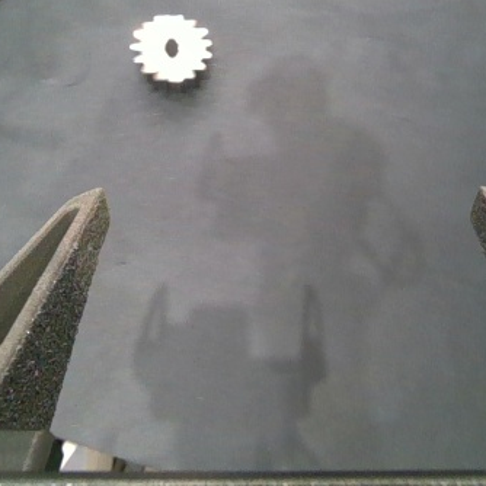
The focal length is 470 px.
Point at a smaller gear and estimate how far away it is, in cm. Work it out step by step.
Pixel: (170, 44)
Endpoints: (133, 50), (208, 50)
Size in pixels = 208 - 133 = 75 px
True size: about 5.2 cm
Distance = focal length * true size / size in pixels = 470 * 5.2 / 75 = 32.6 cm
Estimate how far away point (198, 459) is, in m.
0.315
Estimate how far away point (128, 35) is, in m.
0.352
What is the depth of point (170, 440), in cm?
31.5
